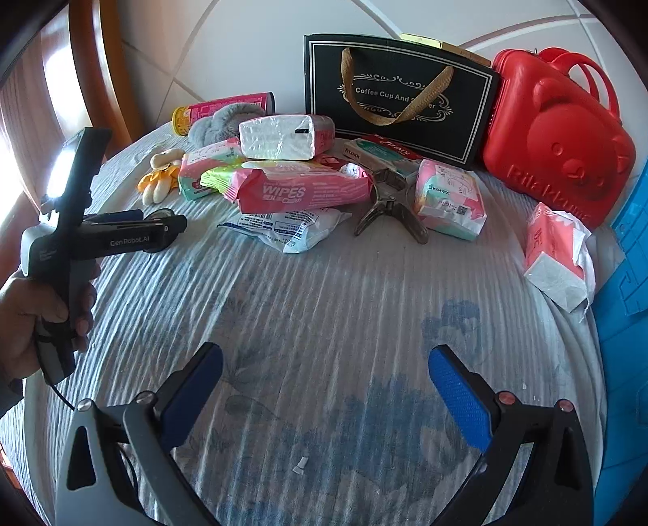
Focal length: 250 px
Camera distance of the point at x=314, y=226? Looks like 208 millimetres.
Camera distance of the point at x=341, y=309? Looks like 197 millimetres.
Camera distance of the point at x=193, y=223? Looks like 254 millimetres.
